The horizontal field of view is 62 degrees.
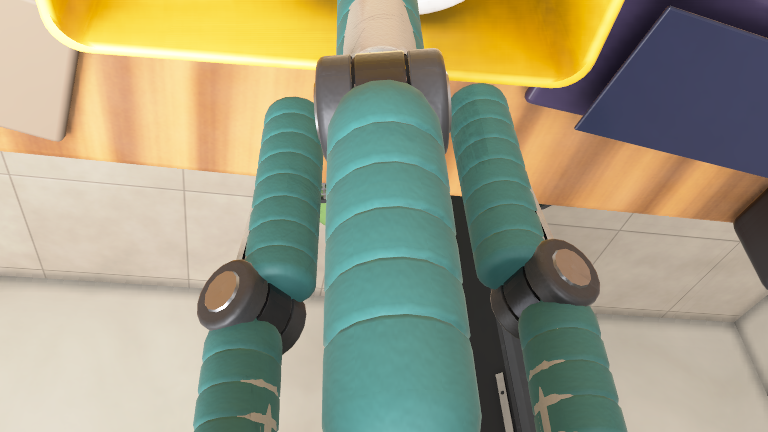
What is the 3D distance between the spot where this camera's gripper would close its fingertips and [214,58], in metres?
0.066

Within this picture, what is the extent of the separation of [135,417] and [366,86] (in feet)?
5.263

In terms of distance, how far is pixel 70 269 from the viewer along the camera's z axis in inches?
64.60

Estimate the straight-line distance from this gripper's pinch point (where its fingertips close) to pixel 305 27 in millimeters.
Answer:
67

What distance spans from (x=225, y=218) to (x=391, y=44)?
1481 millimetres

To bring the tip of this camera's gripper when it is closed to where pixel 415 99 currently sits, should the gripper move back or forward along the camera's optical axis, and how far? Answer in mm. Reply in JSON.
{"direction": "back", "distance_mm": 58}

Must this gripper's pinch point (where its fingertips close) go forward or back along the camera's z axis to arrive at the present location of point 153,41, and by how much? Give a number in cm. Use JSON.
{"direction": "forward", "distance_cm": 4.1}

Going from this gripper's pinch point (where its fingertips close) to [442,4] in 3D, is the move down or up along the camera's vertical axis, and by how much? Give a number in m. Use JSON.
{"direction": "up", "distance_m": 0.039}

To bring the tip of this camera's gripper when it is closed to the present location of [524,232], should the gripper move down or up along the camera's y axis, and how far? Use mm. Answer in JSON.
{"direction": "down", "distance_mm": 26}

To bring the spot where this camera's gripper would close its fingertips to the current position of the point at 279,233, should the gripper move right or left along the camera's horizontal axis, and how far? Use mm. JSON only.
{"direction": "left", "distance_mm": 20}

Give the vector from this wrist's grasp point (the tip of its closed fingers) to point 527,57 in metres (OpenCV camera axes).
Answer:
(0.043, -0.025, 0.060)

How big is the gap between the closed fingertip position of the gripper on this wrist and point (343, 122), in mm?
61

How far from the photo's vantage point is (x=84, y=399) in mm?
1491

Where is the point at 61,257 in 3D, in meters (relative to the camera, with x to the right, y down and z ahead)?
(-0.810, 0.104, 1.600)

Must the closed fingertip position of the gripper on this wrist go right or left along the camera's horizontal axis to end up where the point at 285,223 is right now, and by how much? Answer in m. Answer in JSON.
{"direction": "left", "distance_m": 0.019}

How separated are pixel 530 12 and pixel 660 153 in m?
0.173

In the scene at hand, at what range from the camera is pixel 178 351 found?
161.2 centimetres

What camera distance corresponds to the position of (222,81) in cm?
29.1

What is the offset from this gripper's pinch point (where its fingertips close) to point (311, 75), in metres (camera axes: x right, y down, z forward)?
(-0.033, -0.041, 0.160)

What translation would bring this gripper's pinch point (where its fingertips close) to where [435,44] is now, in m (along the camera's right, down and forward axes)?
(0.015, -0.028, 0.058)
